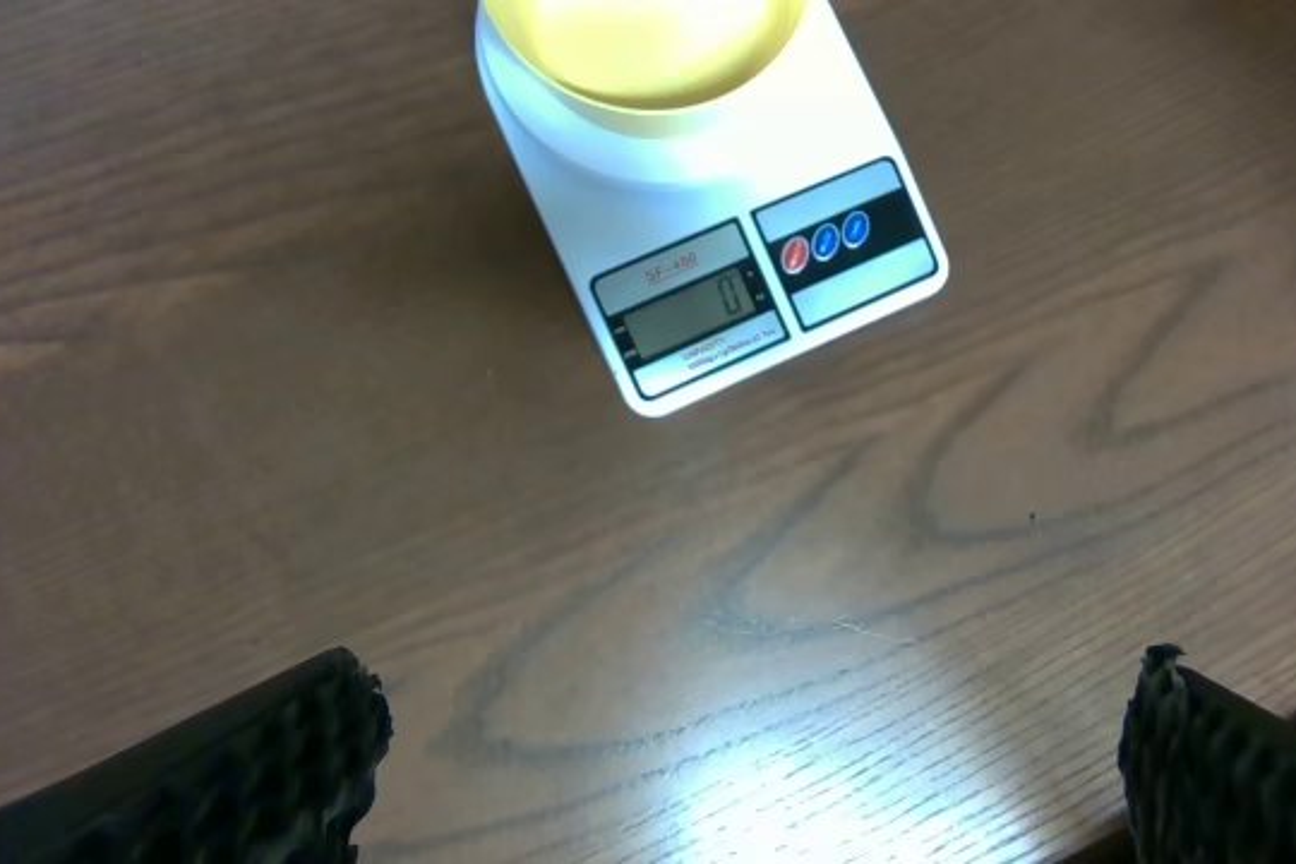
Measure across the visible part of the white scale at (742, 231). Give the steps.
True span ≈ 15.0 cm
Edges: (546, 224), (866, 80)
Span in pixels = √((866 - 546)² + (224 - 80)²) = 351 px
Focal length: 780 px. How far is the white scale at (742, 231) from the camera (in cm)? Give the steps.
Depth = focal length × true span / span in pixels = 780 × 15.0 / 351 = 33.3 cm
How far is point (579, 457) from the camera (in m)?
0.330
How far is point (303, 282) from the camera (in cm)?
32.6
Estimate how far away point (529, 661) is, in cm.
31.9
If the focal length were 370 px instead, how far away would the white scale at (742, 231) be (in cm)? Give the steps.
Depth = focal length × true span / span in pixels = 370 × 15.0 / 351 = 15.8 cm
